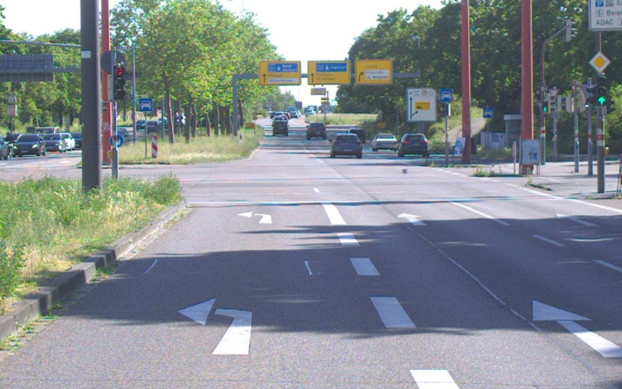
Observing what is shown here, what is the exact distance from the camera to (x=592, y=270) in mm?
23506

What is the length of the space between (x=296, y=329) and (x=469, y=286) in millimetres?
4968

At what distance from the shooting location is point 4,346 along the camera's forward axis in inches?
554

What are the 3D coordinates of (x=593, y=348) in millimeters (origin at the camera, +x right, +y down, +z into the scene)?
(2121, 1144, 14995)

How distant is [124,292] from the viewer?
63.4 ft

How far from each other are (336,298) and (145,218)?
11343mm

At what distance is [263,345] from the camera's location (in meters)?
14.8

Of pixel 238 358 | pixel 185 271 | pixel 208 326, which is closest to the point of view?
pixel 238 358

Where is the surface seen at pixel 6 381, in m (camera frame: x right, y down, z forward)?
(-1.91, 1.16, 12.46)

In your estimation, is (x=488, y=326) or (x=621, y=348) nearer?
(x=621, y=348)

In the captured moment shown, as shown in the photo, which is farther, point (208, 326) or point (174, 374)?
point (208, 326)

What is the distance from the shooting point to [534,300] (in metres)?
19.2

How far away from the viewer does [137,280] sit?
823 inches

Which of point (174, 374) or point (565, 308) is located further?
point (565, 308)

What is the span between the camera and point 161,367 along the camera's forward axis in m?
13.3

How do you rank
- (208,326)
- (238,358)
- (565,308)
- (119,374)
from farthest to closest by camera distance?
(565,308) > (208,326) > (238,358) > (119,374)

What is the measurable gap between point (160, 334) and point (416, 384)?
3.55 m

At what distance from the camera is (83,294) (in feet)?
62.1

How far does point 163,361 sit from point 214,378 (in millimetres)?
1100

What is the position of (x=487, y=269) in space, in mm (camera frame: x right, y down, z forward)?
(2077, 873, 23497)

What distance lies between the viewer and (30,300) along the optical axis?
16.7 metres

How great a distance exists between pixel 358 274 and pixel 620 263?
3984 millimetres

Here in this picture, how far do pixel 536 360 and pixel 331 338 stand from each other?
74.1 inches
